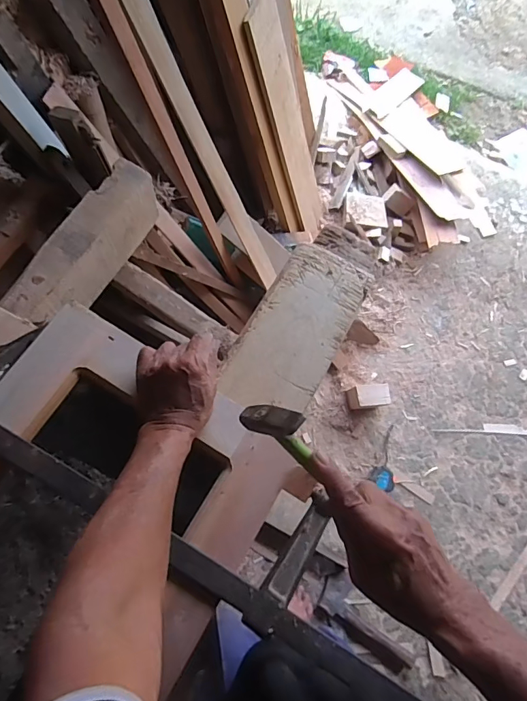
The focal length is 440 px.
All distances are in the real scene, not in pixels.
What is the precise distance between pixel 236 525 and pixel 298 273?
1.256 ft

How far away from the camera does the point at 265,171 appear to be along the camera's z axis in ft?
3.751

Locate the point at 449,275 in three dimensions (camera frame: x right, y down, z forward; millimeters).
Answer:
(636, -261, 1518)

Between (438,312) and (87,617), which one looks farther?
(438,312)

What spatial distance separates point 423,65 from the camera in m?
1.903

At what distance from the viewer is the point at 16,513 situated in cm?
105.3

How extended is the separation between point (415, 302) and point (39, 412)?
1.254m

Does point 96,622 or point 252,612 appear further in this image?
point 252,612

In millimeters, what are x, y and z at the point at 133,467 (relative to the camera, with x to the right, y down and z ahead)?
(-125, 112, 421)

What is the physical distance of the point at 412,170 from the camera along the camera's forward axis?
4.929ft

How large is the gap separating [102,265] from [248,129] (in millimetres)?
548

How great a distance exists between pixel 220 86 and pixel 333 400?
905 mm

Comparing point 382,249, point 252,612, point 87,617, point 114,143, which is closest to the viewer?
point 87,617

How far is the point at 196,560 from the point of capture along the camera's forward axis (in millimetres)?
481

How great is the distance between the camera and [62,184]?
2.581 feet

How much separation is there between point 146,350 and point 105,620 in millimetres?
291

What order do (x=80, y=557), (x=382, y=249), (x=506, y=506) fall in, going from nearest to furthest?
(x=80, y=557) < (x=506, y=506) < (x=382, y=249)

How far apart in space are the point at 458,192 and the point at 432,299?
363 millimetres

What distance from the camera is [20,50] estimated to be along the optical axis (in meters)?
0.723

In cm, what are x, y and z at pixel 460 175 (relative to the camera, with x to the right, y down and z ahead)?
(65.5, -58.6, 146.4)

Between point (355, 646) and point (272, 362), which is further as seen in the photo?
point (355, 646)

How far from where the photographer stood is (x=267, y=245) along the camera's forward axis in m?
1.100

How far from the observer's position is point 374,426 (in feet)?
4.397
